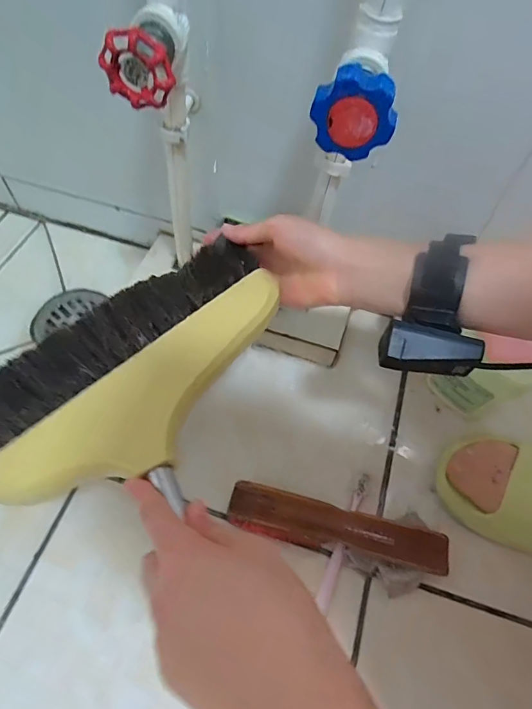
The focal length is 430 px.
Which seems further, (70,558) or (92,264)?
(92,264)

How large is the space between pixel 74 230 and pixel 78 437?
443mm

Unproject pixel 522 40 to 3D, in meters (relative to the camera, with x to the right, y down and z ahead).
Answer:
(0.192, -0.235, 0.324)

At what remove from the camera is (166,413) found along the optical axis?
29.8 centimetres

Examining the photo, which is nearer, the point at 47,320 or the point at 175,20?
the point at 175,20

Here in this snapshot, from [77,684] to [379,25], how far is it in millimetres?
550

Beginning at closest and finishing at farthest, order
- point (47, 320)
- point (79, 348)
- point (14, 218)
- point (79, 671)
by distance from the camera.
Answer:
point (79, 348) < point (79, 671) < point (47, 320) < point (14, 218)

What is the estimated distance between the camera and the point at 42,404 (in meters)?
0.310

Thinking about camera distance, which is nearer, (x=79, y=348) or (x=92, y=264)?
(x=79, y=348)

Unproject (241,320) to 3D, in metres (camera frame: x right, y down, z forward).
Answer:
(-0.019, -0.027, 0.336)

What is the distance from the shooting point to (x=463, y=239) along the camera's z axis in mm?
320

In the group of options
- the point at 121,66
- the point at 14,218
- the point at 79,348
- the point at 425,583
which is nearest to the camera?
the point at 121,66

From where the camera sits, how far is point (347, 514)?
410 mm

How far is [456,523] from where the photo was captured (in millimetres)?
447

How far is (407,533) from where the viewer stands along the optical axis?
407 mm

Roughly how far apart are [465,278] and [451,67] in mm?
192

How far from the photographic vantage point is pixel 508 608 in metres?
0.408

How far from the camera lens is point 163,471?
11.24 inches

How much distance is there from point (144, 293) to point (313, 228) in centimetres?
15.1

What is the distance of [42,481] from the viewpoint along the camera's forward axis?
0.286 m

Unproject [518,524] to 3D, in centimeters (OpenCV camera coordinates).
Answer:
(23.6, 15.9, 40.5)

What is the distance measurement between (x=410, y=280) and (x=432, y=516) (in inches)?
10.39

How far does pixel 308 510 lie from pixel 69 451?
230 mm
